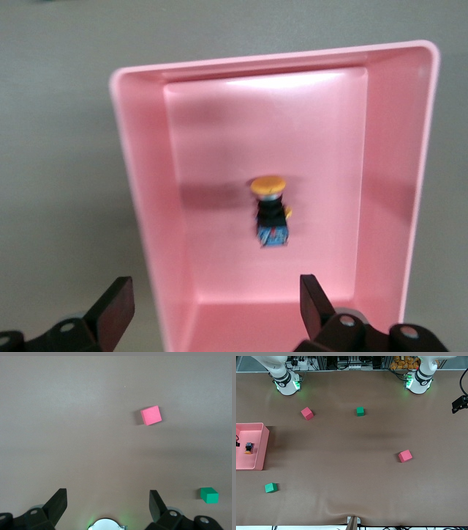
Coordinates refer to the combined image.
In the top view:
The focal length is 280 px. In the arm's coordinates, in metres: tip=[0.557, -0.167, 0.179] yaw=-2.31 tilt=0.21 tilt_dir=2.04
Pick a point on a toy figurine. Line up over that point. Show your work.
Toy figurine: pixel (270, 210)
Where the gripper would land: (236, 178)
Error right in the image ≈ 0.041 m
Error up in the image ≈ -0.030 m
Image right, in the arm's axes = (cos(yaw), sin(yaw)) = (cos(-2.31), sin(-2.31)) = (-0.674, -0.739)
Image up, in the arm's axes = (-sin(yaw), cos(yaw)) = (0.739, -0.674)
Move = error right × image right + error up × image up = 0.041 × (-0.674, -0.739) + (-0.030) × (0.739, -0.674) = (-0.050, -0.010) m
New position = tip + move = (0.557, -0.167) + (-0.050, -0.010) = (0.507, -0.177) m
Length of the move = √((-0.050)² + (-0.010)²) = 0.051 m
Lined up before moving (within 0.02 m)? 0.051 ≥ 0.02, so no
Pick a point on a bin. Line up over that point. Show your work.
Bin: pixel (139, 198)
Where the gripper would land: (236, 178)
Error right in the image ≈ -0.082 m
Error up in the image ≈ 0.012 m, ignoring height (the point only appears below the landing spot because of the viewpoint)
Image right, in the arm's axes = (cos(yaw), sin(yaw)) = (cos(-2.31), sin(-2.31)) = (-0.674, -0.739)
Image up, in the arm's axes = (-sin(yaw), cos(yaw)) = (0.739, -0.674)
Move = error right × image right + error up × image up = -0.082 × (-0.674, -0.739) + 0.012 × (0.739, -0.674) = (0.064, 0.053) m
New position = tip + move = (0.557, -0.167) + (0.064, 0.053) = (0.621, -0.114) m
Length of the move = √(0.064² + 0.053²) = 0.083 m
Lined up before moving (within 0.02 m)? 0.083 ≥ 0.02, so no
